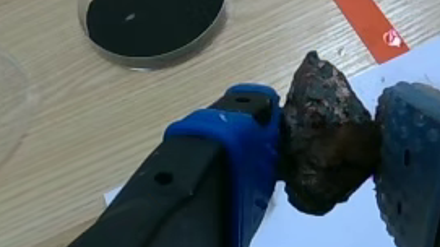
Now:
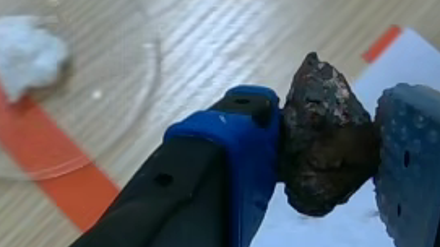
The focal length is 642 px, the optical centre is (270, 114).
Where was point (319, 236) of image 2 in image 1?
out of view
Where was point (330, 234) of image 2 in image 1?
out of view
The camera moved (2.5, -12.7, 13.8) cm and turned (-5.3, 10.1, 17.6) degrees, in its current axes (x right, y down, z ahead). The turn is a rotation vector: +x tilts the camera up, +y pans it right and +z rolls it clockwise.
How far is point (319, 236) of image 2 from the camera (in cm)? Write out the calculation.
Match in image 1: out of view, so can't triangulate
Depth by eye ~ 21.4 cm
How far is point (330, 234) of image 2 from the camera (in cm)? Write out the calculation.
Match in image 1: out of view, so can't triangulate
Depth by eye ~ 21.4 cm
